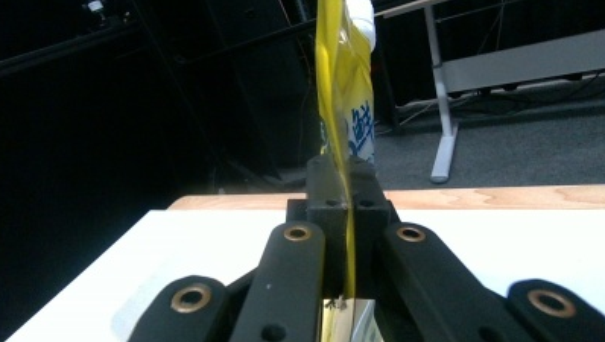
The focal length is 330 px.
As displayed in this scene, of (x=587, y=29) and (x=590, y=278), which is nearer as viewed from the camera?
(x=590, y=278)

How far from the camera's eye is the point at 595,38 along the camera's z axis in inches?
50.97

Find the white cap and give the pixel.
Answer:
(362,9)

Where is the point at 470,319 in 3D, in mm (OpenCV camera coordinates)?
(26, 23, 50)

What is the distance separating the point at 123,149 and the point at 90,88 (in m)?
0.24

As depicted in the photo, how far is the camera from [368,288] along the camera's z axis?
8.0 cm

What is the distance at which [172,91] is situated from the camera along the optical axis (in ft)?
4.58

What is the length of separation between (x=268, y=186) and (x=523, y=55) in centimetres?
131.1

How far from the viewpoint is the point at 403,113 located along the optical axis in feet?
6.88

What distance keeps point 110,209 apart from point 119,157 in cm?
19.6

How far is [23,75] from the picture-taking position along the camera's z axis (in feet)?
3.27

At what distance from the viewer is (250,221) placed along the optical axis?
1.603 ft

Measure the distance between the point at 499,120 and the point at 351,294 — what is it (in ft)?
6.35

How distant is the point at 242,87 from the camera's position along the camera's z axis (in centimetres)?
155.5

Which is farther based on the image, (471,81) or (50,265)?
(471,81)

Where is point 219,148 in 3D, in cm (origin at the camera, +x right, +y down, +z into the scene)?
(-39.4, -10.9, 157.3)

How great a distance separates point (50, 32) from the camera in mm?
1090

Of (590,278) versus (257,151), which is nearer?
(590,278)
